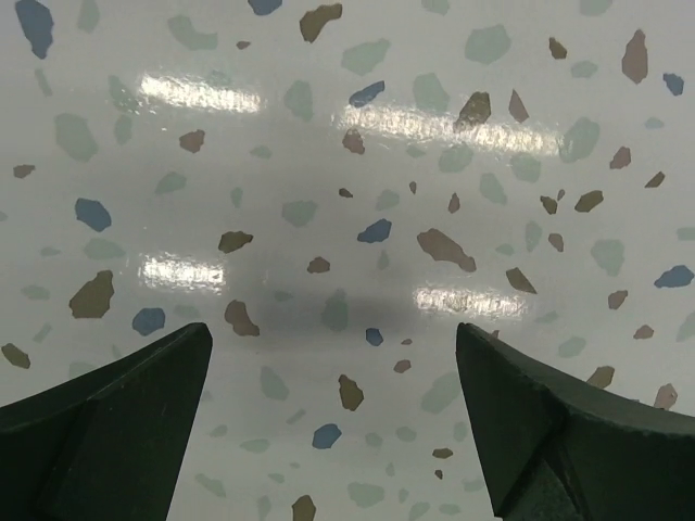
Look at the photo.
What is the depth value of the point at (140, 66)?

Maybe 16.6 centimetres.

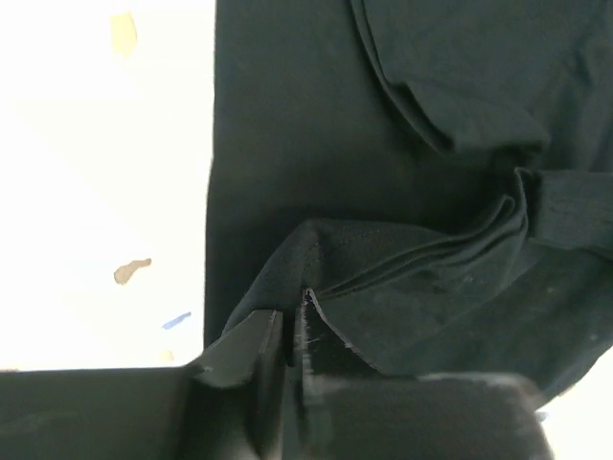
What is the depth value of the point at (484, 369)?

Maybe 24.2 centimetres.

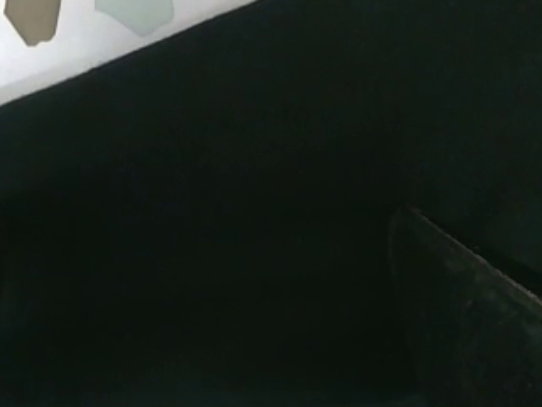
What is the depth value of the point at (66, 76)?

Maybe 13.8 centimetres.

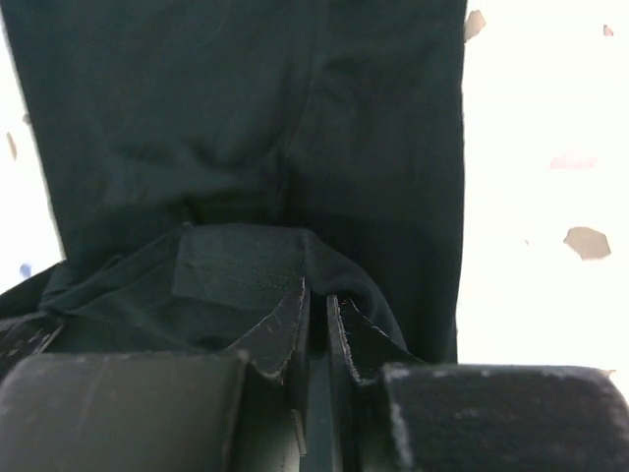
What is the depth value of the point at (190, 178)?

Maybe 19.4 centimetres.

